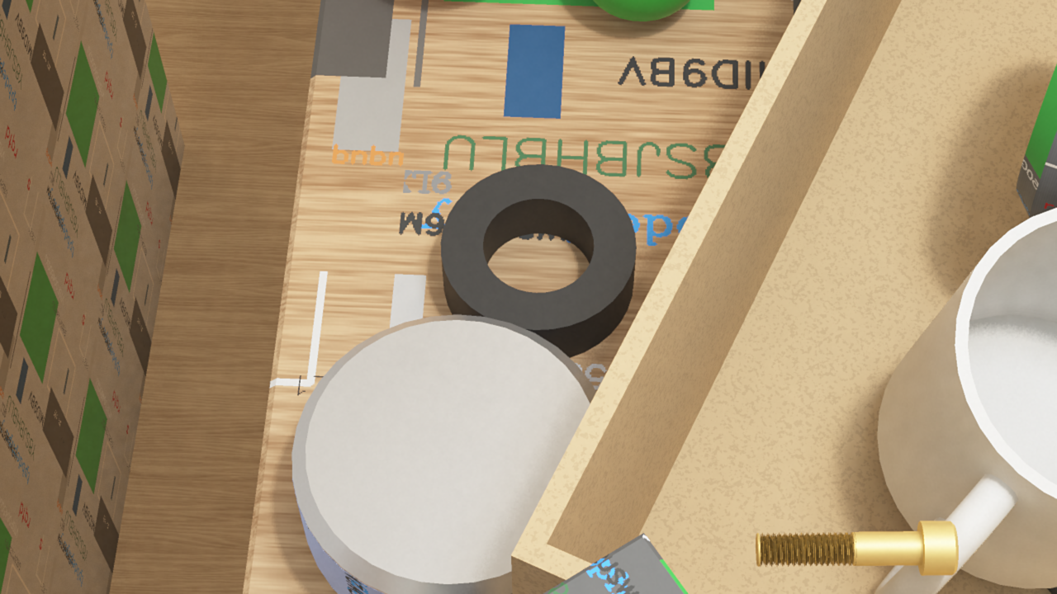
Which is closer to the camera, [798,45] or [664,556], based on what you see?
[798,45]

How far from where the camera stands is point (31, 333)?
1.23 m

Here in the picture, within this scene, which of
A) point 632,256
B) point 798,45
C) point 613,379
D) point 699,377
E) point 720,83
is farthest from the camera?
point 720,83

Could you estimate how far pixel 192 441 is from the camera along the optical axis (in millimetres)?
1524

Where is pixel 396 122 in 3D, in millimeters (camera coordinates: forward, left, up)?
(612, 41, 54)

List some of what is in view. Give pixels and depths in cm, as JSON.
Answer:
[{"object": "can", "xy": [433, 454], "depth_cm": 51.5}]

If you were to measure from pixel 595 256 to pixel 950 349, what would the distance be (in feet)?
0.42

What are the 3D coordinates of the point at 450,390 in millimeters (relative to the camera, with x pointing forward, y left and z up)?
(525, 21, -25)

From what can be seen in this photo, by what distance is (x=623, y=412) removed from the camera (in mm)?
436

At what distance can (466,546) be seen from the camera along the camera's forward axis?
502mm

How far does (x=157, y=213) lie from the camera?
157.2cm

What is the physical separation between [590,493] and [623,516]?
0.203 ft

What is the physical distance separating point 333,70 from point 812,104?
16.7cm

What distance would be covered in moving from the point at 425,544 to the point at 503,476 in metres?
0.03

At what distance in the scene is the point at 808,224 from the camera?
58.9 centimetres

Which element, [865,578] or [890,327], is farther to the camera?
[890,327]

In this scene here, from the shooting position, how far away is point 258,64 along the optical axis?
5.611 feet

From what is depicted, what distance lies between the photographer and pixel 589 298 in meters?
0.56
